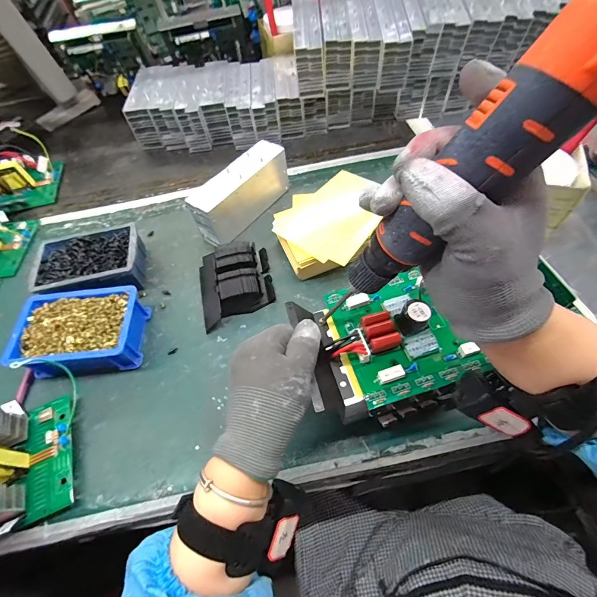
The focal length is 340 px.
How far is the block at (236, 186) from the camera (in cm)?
53.4
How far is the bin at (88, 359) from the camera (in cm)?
43.8
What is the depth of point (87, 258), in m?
0.474
